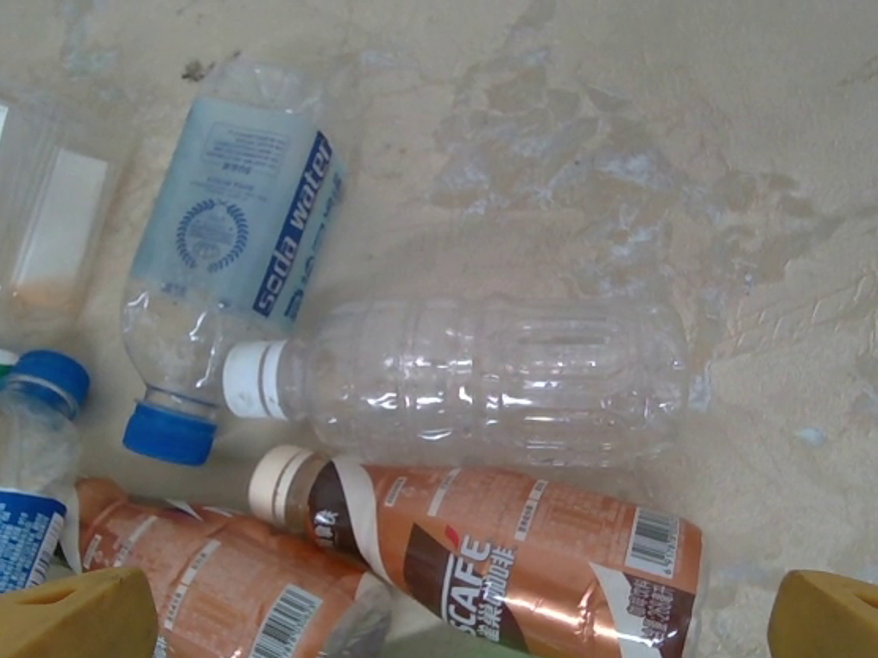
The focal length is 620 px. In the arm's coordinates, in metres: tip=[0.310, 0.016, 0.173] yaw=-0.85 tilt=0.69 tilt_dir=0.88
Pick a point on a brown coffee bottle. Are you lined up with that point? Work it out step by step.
Brown coffee bottle: at (509, 576)
Where the gripper would land if lowered straight down: (506, 551)
Error right in the image: about 0.000 m
Error up in the image: about -0.007 m
Image right, in the arm's axes = (cos(yaw), sin(yaw)) = (cos(-0.85), sin(-0.85)) = (0.660, -0.751)
Image up, in the arm's axes = (-sin(yaw), cos(yaw)) = (0.751, 0.660)
Move = error right * image right + error up * image up = 0.000 * (0.660, -0.751) + (-0.007) * (0.751, 0.660) = (-0.005, -0.005) m
New position = tip + move = (0.310, 0.016) + (-0.005, -0.005) = (0.305, 0.011) m
Distance to move = sqrt((-0.005)^2 + (-0.005)^2) = 0.007 m
Lined up (within 0.02 m)? 0.007 < 0.02, so yes
